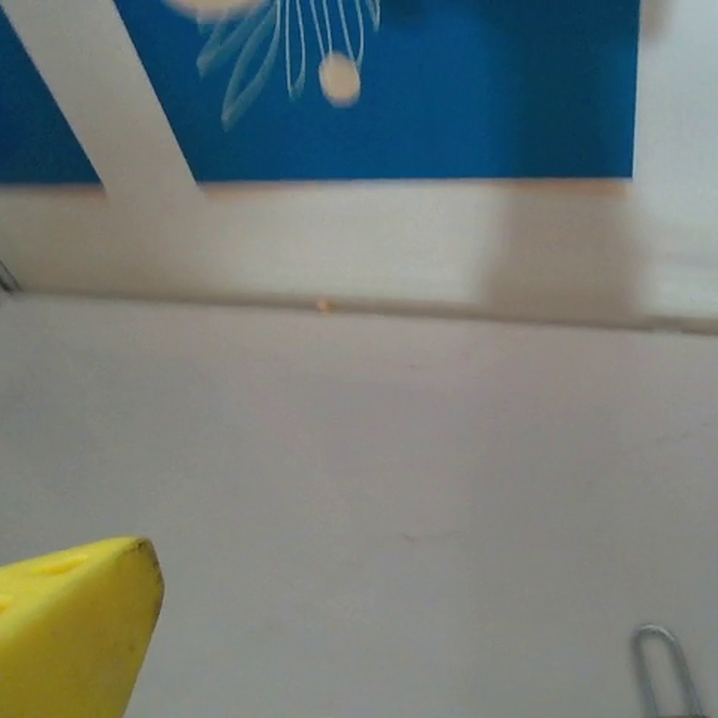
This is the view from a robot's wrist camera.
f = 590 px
tcp to the small brass padlock seen at (688, 694) along the approach axis, how far
Give it in centimetres.
Answer:
11.9 cm
What planar nudge makes the fingers point straight at the small brass padlock seen at (688, 694), in centimetres?
Answer:
Right: 12.1 cm; down: 21.2 cm
